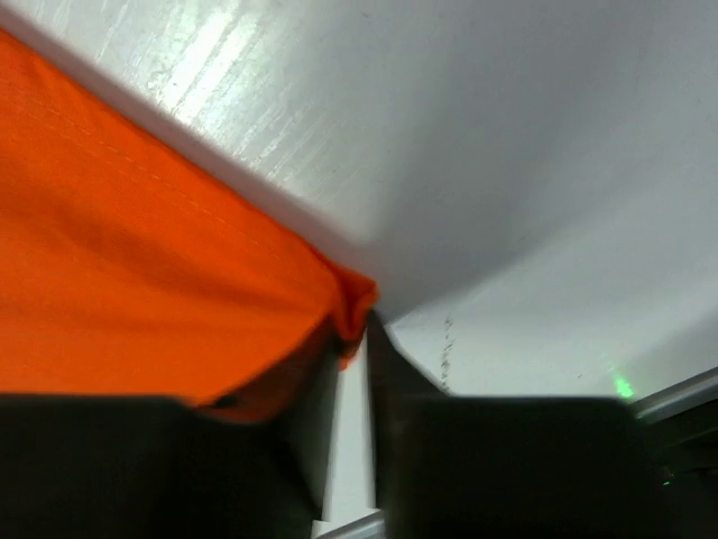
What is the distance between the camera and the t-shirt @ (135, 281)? 14.3 centimeters.
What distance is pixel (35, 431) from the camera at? 3.2 centimeters.
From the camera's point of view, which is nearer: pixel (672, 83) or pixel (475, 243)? Pixel (672, 83).
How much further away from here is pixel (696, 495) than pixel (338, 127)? 4.6 centimeters.
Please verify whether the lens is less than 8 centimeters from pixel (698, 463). No.
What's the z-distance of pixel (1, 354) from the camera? 17.5 centimeters.
